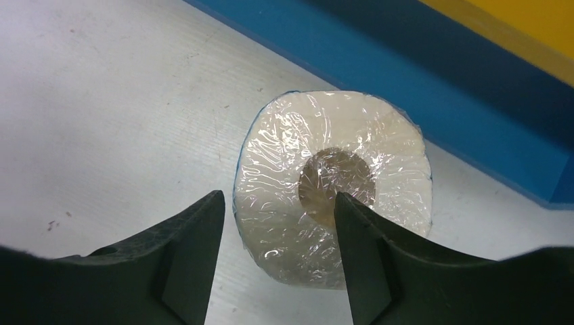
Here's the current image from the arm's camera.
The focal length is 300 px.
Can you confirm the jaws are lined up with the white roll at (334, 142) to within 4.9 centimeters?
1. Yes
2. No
1. Yes
